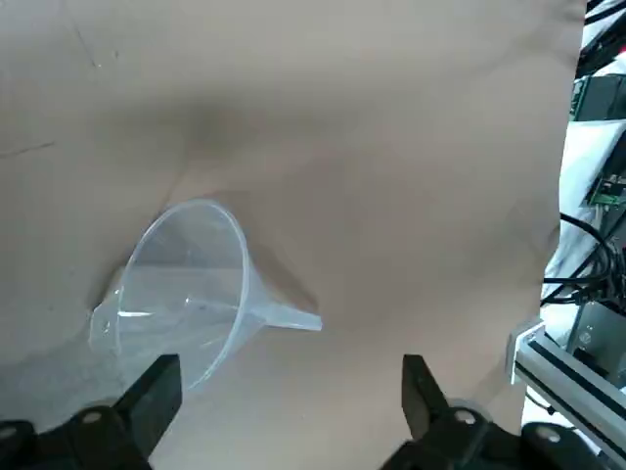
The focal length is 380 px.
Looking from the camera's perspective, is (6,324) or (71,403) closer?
(6,324)

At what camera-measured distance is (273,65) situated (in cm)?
18.5

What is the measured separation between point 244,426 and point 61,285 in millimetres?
172

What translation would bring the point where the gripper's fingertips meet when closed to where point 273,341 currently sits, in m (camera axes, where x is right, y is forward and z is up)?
(-0.020, 0.106, -0.019)

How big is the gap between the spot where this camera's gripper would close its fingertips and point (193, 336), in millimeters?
100

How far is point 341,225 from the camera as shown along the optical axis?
24.3 cm

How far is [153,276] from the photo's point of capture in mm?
205

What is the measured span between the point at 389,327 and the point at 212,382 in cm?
14.2

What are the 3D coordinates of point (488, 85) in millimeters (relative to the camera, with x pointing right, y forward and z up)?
(112, 243, 100)

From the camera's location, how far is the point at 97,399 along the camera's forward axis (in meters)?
0.225

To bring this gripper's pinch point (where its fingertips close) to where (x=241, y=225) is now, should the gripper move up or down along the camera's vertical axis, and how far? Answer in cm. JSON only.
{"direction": "up", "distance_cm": 5.9}

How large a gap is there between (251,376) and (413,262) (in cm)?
14.4

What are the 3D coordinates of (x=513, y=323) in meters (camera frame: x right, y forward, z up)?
(0.203, 0.386, -0.085)

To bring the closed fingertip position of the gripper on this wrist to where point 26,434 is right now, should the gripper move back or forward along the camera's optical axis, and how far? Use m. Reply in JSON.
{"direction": "back", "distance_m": 0.062}

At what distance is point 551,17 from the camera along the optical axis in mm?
240

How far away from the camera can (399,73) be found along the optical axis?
0.214 metres

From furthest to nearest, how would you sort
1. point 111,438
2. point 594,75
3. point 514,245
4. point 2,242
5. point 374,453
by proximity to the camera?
point 374,453 > point 514,245 > point 594,75 > point 2,242 > point 111,438

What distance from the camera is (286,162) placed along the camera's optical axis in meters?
0.209

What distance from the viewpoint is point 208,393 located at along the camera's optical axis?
0.259 metres

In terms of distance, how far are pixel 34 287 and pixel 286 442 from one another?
22.8cm

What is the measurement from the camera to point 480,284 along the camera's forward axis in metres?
0.333

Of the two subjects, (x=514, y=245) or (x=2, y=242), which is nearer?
(x=2, y=242)

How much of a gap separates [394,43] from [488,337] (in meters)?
0.297

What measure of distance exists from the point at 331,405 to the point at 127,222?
0.742ft

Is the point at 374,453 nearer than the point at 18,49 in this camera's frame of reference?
No

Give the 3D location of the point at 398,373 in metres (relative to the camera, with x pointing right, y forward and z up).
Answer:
(0.076, 0.341, -0.120)

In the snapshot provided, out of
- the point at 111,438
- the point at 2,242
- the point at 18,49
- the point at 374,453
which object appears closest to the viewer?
the point at 111,438
